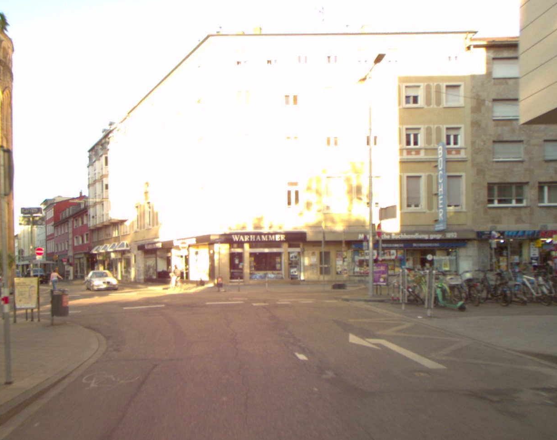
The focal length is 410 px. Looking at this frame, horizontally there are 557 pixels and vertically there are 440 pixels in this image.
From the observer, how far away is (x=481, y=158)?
105ft

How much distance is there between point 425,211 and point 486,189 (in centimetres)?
446

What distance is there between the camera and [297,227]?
97.1ft

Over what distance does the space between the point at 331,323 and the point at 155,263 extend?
28.7 meters

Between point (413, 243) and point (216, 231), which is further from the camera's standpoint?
point (413, 243)

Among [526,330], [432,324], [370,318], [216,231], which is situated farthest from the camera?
[216,231]

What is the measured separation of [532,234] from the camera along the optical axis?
31458 mm

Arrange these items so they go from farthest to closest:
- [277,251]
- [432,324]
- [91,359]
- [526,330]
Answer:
[277,251]
[432,324]
[526,330]
[91,359]

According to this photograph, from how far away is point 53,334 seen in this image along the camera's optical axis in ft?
29.7

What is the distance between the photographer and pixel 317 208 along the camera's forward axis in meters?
30.0

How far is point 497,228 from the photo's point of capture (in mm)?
31753

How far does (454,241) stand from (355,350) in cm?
2553

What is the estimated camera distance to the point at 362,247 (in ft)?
98.1

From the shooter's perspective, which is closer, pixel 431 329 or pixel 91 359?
pixel 91 359

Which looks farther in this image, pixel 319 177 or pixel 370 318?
pixel 319 177

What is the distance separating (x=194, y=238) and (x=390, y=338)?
2258cm

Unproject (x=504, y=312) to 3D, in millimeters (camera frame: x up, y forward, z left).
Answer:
(-2857, 13389, -6629)

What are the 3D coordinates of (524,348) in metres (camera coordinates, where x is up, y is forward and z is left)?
(-2.33, 7.92, -4.30)

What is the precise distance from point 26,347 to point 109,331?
2.60m

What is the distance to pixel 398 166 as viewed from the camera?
102ft

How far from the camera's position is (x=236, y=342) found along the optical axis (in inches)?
331

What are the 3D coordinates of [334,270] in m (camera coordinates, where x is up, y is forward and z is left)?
(-3.74, 30.56, -3.81)

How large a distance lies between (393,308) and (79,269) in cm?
5774
